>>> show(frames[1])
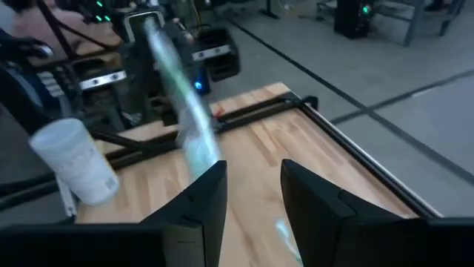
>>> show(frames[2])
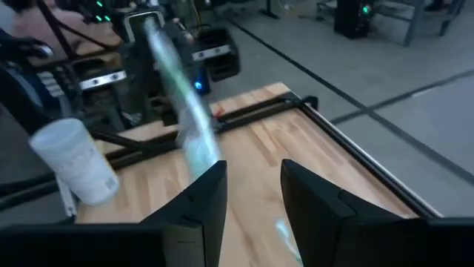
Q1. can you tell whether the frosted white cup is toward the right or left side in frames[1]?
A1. left

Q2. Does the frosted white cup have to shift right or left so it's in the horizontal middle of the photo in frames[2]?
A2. right

